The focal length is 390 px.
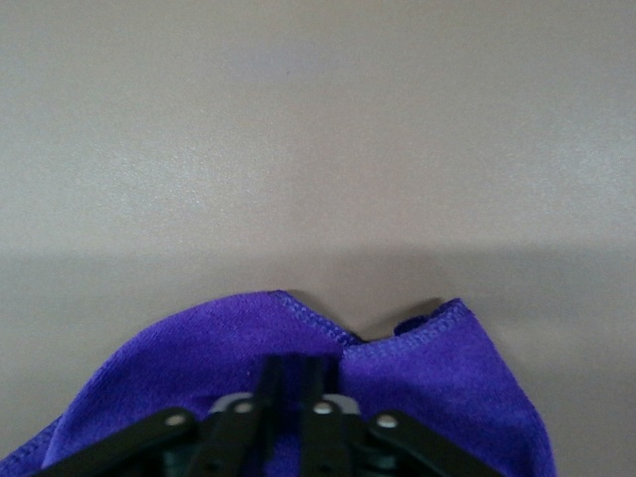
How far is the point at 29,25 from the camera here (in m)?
0.17

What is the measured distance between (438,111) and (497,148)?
0.095 ft

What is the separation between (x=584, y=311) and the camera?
16.0cm

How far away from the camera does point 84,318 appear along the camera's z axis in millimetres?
175

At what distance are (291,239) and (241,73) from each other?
76 mm

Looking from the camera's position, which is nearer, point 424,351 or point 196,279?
point 424,351

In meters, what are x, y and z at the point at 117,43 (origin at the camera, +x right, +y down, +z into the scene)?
(-0.090, -0.088, 0.169)

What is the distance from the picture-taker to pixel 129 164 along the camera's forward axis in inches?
6.73

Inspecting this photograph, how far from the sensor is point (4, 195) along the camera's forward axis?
17.6 centimetres

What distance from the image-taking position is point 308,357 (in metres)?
0.15

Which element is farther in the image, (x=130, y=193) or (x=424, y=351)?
(x=130, y=193)

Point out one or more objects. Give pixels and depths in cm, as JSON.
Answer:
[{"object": "cloth", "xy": [437, 369], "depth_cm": 14.1}]

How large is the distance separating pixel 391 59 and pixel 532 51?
58 millimetres

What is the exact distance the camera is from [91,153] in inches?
6.77

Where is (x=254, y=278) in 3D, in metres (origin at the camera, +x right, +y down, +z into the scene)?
(-0.029, 0.017, 0.169)

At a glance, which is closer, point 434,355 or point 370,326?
point 434,355

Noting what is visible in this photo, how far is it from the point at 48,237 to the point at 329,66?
0.487 ft

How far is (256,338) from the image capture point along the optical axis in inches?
6.04
